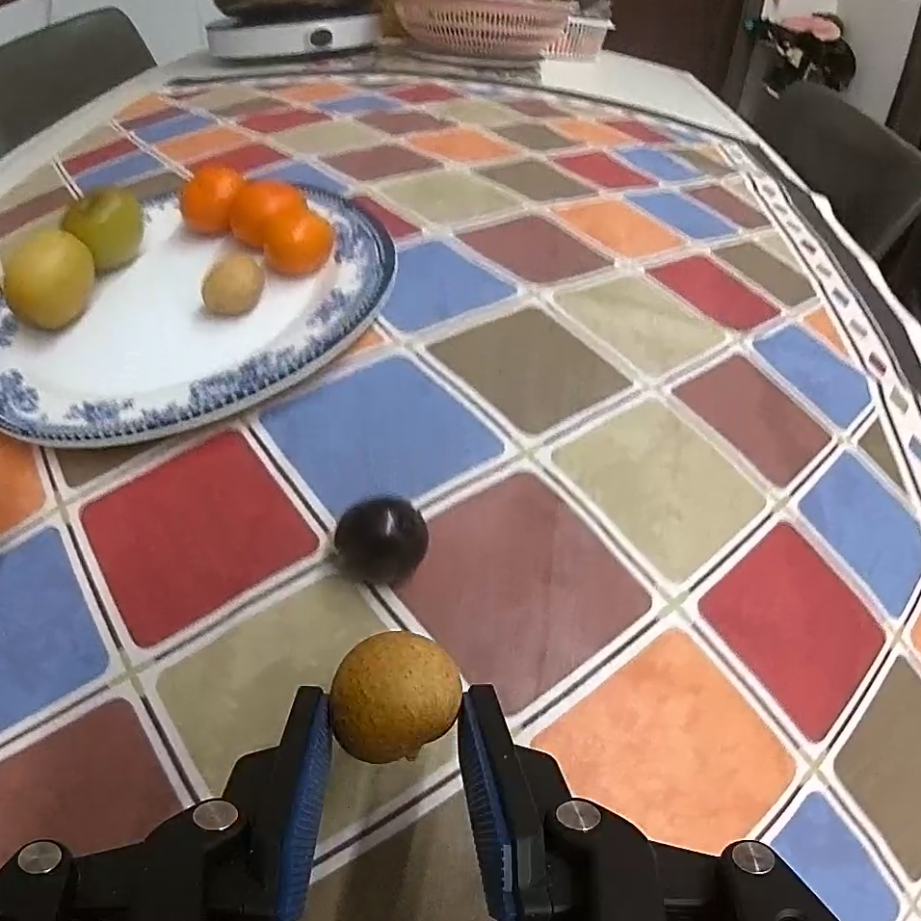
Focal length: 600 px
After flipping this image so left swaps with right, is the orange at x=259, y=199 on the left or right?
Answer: right
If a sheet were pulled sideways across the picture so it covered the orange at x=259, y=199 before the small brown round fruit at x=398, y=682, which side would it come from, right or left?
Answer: left
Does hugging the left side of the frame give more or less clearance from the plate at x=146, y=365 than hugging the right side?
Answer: less
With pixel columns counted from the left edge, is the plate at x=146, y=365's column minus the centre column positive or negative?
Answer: negative
